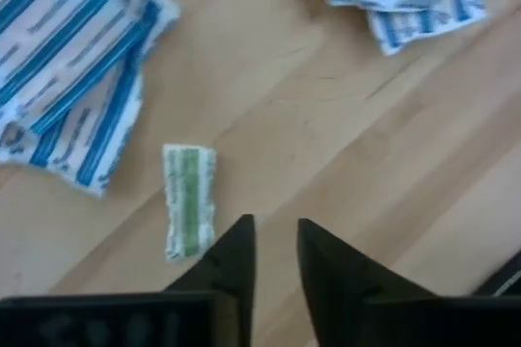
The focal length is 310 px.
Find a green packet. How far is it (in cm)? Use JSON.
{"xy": [187, 199], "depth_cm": 14.1}
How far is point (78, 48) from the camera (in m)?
0.113
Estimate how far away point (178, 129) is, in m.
0.133
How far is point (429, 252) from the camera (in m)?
0.185
